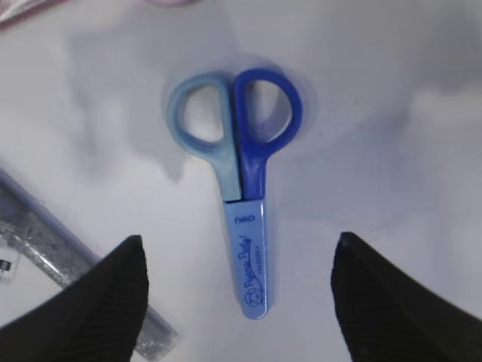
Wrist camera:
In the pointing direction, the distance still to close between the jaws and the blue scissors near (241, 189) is 39 mm.
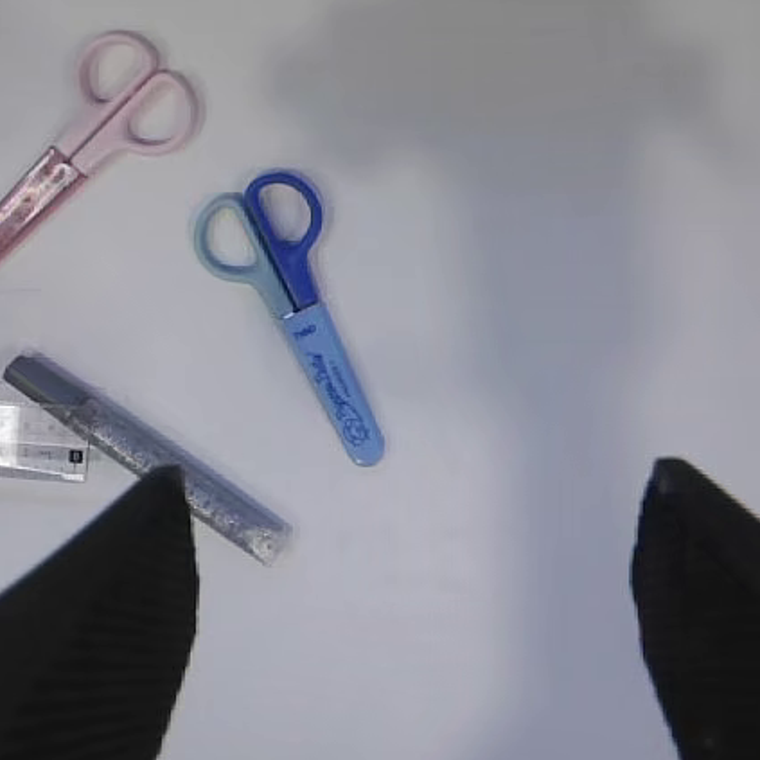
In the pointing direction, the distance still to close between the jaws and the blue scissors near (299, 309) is 220 mm.
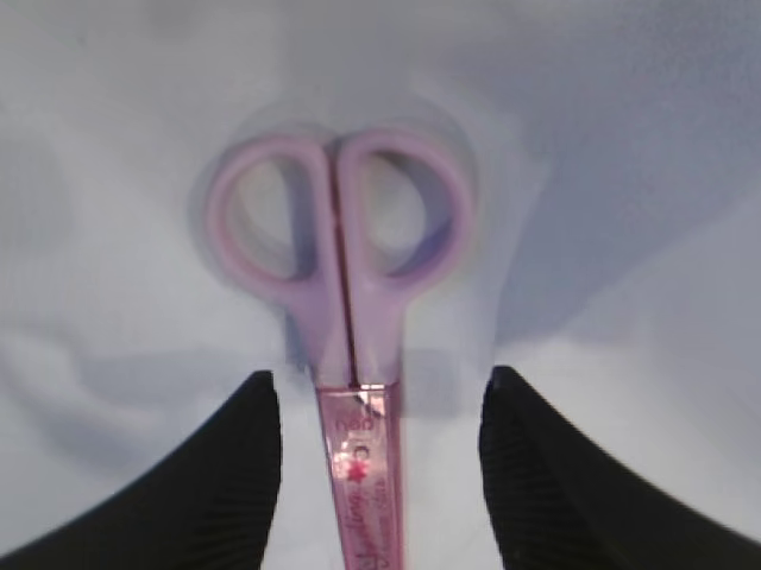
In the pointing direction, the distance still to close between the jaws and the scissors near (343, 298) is 8 mm.
